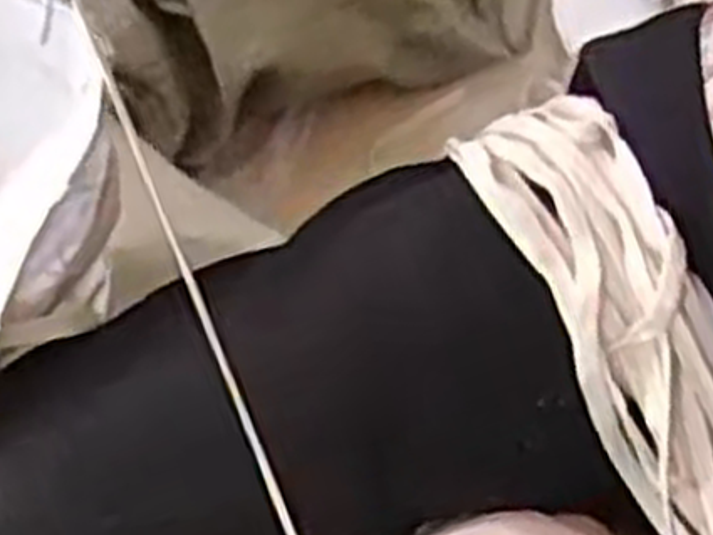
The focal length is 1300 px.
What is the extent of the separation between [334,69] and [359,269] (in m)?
0.397

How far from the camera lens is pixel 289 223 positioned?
882 millimetres

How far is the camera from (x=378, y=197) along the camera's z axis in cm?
48.2

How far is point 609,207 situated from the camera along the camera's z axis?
17.45 inches

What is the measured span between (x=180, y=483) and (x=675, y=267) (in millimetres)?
202

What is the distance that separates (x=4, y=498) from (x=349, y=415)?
0.126 meters

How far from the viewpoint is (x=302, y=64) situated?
832 mm

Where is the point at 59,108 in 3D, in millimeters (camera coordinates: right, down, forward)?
(-107, -57, 499)

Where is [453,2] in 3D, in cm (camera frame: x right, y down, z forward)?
(6.6, -17.6, 88.8)

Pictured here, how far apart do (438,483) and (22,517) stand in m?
0.149

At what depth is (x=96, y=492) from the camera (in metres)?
0.485

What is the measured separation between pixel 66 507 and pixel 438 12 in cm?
50.1

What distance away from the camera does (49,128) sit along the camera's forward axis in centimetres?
50.1

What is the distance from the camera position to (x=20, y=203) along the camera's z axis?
495 mm

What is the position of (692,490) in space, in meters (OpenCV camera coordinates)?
(0.113, 0.075, 0.425)

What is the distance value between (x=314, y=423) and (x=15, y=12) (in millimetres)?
182

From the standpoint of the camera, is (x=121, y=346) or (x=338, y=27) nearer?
(x=121, y=346)

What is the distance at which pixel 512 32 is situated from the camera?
0.899 metres

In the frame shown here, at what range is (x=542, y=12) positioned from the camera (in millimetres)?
894
